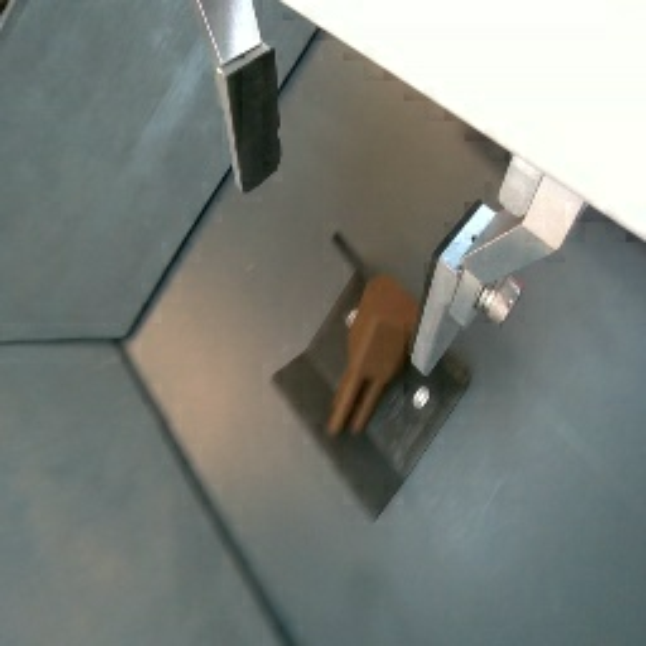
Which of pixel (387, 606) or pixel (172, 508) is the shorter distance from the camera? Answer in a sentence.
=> Of pixel (387, 606) and pixel (172, 508), the shallower in depth is pixel (387, 606).
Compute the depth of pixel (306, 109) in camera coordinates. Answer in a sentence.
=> From the lens, pixel (306, 109) is about 39.7 cm away.
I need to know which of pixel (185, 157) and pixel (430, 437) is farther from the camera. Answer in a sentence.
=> Comparing how far pixel (185, 157) and pixel (430, 437) are from the camera, the farther is pixel (185, 157).
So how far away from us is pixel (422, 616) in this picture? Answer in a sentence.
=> The range from the camera to pixel (422, 616) is 30.2 cm.
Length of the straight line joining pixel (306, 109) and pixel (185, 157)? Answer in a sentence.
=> distance from pixel (306, 109) to pixel (185, 157) is roughly 12.9 cm
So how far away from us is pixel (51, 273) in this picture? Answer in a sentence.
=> From the viewpoint of this photo, pixel (51, 273) is 40.8 cm away.
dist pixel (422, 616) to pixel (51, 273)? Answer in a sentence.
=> A string stretched from pixel (422, 616) to pixel (51, 273) would measure 42.9 cm.
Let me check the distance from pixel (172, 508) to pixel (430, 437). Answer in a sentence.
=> The real-world distance between pixel (172, 508) and pixel (430, 437) is approximately 23.8 cm.
